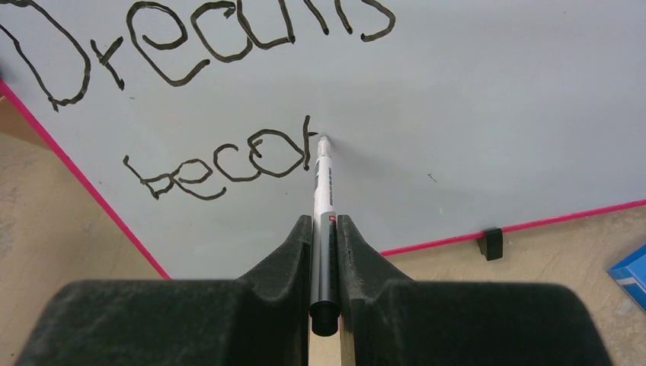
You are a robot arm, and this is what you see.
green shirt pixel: No green shirt in view
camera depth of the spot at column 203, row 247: 0.269 meters
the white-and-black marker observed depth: 0.164 meters
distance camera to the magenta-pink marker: Magenta-pink marker not visible
